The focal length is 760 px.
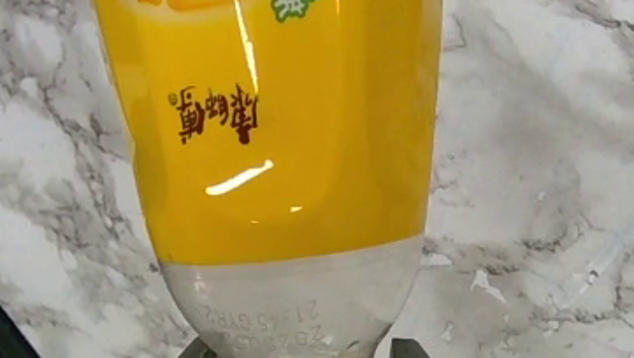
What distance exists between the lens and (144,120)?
11.4cm

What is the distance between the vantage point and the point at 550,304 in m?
0.31

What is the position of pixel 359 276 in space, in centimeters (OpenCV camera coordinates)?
(0.6, 1.5, 11.6)

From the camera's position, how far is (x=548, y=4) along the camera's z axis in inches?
13.55

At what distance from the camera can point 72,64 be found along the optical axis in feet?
1.39

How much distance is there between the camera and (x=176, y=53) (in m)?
0.11

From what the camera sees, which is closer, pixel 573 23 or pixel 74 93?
pixel 573 23

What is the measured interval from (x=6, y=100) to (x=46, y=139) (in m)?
0.04

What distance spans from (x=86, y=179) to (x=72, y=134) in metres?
0.03

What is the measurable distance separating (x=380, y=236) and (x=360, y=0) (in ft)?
0.11

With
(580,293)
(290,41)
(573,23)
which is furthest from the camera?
(573,23)

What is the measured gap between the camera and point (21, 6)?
1.466 feet

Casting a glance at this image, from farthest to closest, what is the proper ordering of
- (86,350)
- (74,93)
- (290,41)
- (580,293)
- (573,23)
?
(74,93)
(86,350)
(573,23)
(580,293)
(290,41)

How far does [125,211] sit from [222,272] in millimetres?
284

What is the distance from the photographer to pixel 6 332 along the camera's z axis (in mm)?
390

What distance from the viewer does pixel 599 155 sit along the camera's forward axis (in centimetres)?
31.8

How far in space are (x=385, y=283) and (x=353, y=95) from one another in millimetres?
30

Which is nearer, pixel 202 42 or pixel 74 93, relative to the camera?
pixel 202 42

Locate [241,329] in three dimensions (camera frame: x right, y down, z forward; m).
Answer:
(-0.012, 0.023, 0.116)

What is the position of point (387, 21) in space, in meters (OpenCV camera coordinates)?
(0.010, -0.022, 0.111)

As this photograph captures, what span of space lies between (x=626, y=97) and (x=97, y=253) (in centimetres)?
25.8

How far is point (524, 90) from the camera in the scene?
0.34m

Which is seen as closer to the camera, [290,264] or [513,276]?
[290,264]
